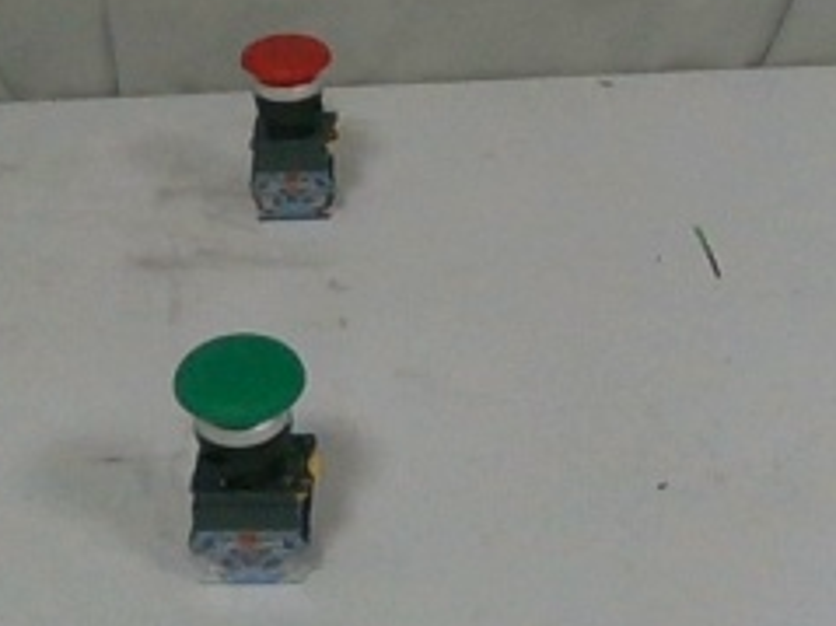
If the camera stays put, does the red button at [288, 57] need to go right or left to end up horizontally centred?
Right.

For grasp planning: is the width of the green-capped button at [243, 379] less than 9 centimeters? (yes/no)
Yes.

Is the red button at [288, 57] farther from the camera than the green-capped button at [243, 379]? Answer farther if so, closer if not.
Farther.

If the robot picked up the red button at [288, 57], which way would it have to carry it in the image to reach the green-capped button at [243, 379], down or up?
Down.

